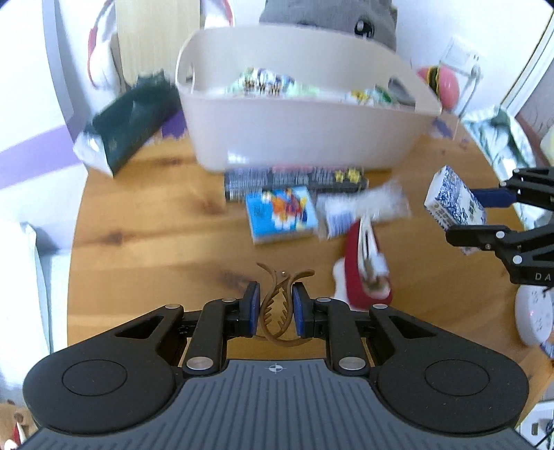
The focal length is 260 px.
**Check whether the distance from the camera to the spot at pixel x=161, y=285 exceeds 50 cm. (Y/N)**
N

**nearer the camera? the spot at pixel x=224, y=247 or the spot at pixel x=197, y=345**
the spot at pixel x=197, y=345

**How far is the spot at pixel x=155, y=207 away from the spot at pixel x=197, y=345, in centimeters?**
Estimated: 21.0 cm.

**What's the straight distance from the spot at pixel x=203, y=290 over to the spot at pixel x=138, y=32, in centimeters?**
Around 35.3 cm.

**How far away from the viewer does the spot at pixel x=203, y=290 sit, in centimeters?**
Roughly 21.2 cm.

